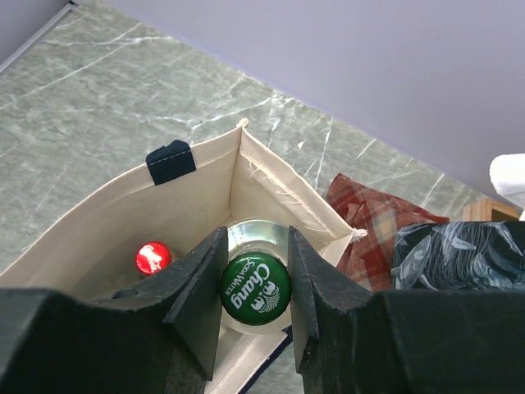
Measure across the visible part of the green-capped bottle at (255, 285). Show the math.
Actual span ≈ 2.8 cm
Edges: (255, 251), (255, 325)
Span in the image = 325 - 251 = 74 px
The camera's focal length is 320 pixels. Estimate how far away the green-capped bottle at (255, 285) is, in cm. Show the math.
Depth = focal length × actual span / span in the image = 320 × 2.8 / 74 = 12.1 cm
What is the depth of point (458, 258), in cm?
34.7
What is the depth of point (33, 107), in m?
0.53
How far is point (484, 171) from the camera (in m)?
0.58
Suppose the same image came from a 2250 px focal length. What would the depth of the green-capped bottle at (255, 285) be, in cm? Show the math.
Depth = focal length × actual span / span in the image = 2250 × 2.8 / 74 = 85.1 cm
